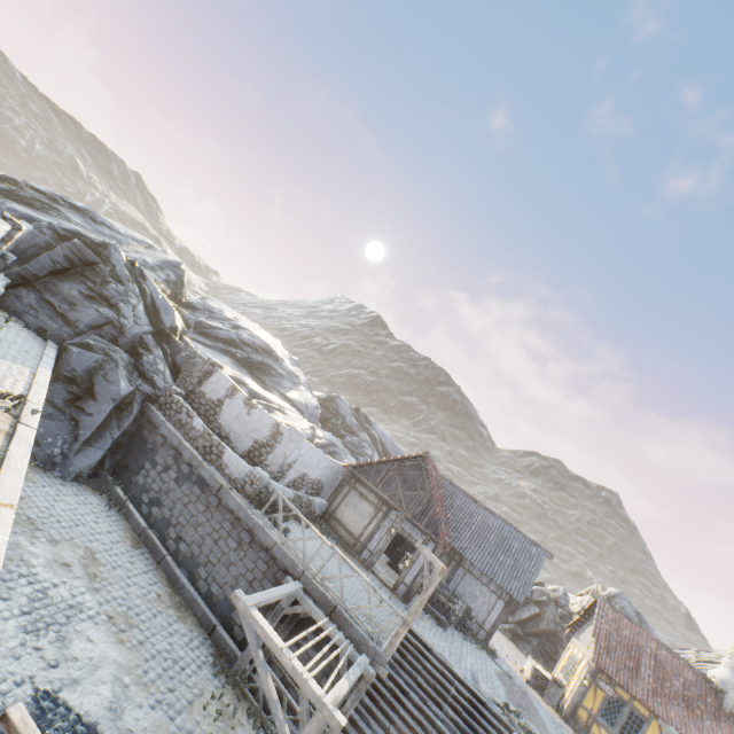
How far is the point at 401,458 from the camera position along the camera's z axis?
18.0m

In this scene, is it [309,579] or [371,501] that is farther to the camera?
[371,501]

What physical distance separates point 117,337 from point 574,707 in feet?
89.8

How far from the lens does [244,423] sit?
16375 millimetres

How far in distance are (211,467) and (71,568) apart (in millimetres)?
4998

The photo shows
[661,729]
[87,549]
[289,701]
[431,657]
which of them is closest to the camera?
[289,701]

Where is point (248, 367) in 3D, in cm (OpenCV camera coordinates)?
(-922, 4, 2852)

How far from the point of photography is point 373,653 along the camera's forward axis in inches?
423

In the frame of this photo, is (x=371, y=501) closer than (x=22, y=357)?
No

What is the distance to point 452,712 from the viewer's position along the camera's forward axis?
12195mm

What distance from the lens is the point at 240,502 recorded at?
44.6 feet

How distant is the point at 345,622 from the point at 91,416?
12.2m

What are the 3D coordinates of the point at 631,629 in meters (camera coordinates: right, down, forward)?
(14.08, 13.96, 19.55)

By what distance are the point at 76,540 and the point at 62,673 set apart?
4.49 metres

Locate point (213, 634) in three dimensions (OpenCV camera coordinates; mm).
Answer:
(-4840, 8466, 11602)

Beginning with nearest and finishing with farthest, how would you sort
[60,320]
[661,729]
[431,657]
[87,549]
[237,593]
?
[237,593] → [87,549] → [431,657] → [60,320] → [661,729]

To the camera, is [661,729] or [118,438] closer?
[118,438]

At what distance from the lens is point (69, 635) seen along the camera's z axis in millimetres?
8656

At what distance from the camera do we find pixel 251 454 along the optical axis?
15680mm

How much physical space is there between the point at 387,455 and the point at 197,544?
2717cm

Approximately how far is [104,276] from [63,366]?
15.6ft

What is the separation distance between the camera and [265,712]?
10.4 m

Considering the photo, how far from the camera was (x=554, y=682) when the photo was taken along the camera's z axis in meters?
19.1
